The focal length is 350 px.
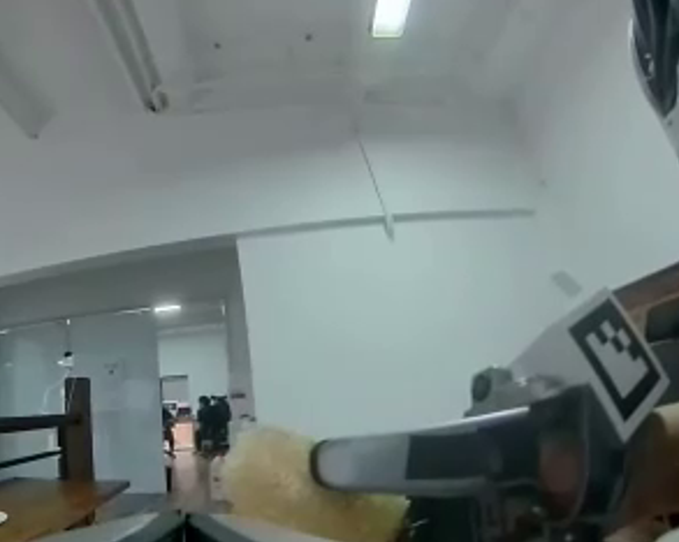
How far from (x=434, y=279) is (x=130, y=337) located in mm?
3461

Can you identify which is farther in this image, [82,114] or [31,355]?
[31,355]

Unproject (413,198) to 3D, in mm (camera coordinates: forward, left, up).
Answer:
(2733, -538, 519)

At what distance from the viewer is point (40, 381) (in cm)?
326.0

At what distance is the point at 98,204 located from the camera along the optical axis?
7.401 feet

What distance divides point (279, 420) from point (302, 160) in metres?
1.84

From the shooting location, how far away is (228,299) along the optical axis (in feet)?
13.69

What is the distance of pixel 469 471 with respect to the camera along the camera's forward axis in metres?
0.15

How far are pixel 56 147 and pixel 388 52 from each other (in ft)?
9.27

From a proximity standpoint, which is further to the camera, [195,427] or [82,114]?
[195,427]

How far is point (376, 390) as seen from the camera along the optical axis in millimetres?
2284

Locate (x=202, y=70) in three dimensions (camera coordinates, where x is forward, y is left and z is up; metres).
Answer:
(2.562, 0.932, 1.640)

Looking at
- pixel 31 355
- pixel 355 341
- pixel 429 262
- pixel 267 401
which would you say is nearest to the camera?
pixel 267 401

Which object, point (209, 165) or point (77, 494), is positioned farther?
point (209, 165)

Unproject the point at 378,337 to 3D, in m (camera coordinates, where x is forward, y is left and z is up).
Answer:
(2.391, -0.265, -0.419)

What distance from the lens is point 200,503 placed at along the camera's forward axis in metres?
3.00

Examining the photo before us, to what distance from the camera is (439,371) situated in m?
2.41

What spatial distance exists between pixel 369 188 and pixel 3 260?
2917mm

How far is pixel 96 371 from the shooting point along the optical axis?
11.506 ft

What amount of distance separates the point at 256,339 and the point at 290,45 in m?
2.22

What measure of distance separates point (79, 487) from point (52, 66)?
121.05 inches

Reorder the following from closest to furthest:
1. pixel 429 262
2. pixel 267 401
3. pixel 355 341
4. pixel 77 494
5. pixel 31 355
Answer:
pixel 77 494
pixel 267 401
pixel 355 341
pixel 429 262
pixel 31 355

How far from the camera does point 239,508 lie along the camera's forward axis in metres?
0.15
